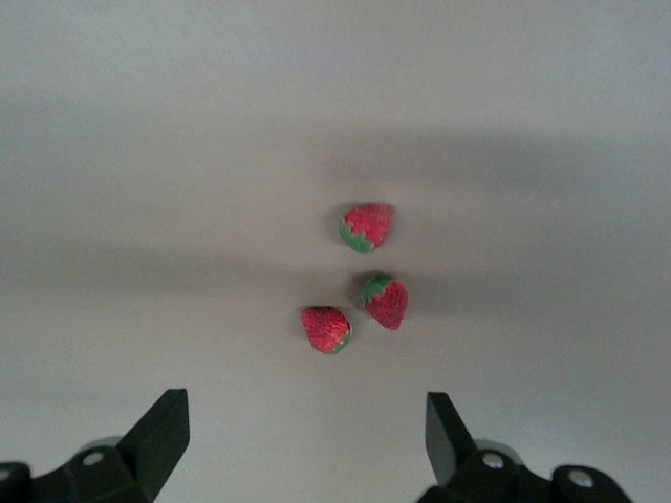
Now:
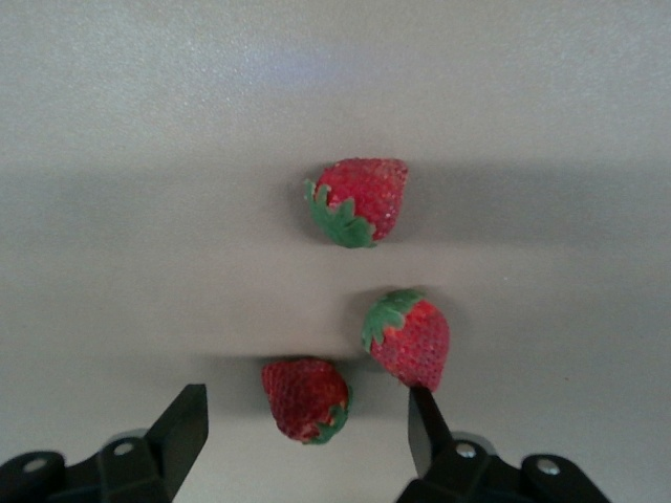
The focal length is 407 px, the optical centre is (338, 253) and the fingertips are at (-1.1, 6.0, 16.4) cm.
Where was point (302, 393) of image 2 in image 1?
[325, 327]
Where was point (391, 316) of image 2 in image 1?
[378, 289]
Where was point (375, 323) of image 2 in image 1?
[369, 291]
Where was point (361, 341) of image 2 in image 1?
[359, 300]
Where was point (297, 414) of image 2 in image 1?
[321, 338]
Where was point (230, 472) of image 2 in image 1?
[279, 366]
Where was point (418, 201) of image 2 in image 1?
[398, 226]
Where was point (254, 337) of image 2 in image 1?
[298, 294]
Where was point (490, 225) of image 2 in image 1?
[435, 241]
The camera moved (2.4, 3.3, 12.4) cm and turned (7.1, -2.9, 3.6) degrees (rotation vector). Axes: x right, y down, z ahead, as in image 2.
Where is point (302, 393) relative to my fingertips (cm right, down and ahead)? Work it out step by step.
In image 1: (325, 327)
Lens distortion: small
With the camera's turn undone = (325, 327) rotated by (-7.1, 2.9, -3.6) degrees = (352, 381)
Parallax in x = 352 − 302 = 50 px
Pixels from centre = 352 − 338 = 14 px
Depth = (focal length × move right − pixels from centre × move ahead) ÷ parallax = (407 × 2.4 − 14 × 12.4) ÷ 50 = (976.8 − 173.6) ÷ 50 = 803.2 ÷ 50 = 16.1 cm
Right of the camera = (x − centre x) × depth ÷ focal length = (302 − 338) × 16.1 ÷ 407 = -1.4 cm
Down from the camera = (y − centre y) × depth ÷ focal length = (393 − 253) × 16.1 ÷ 407 = 5.5 cm
Offset = (right, down, depth) − fingertips = (-1.4, 5.5, 16.1) − (-1.1, 6.0, 16.4) = (-0.3, -0.5, -0.3) cm
If I closed now, would that point be between the fingertips? yes
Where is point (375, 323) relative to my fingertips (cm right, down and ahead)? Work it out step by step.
In image 1: (369, 291)
Lens distortion: small, but the point shifts too little to triangulate reliably
Depth by eye ≈ 15.3 cm
Right of the camera = (x − centre x) × depth ÷ focal length = (375 − 338) × 15.3 ÷ 407 = 1.4 cm
Down from the camera = (y − centre y) × depth ÷ focal length = (323 − 253) × 15.3 ÷ 407 = 2.6 cm
Offset = (right, down, depth) − fingertips = (1.4, 2.6, 15.3) − (-1.1, 6.0, 16.4) = (2.5, -3.4, -1.1) cm
If I closed now, would that point be between the fingertips? no
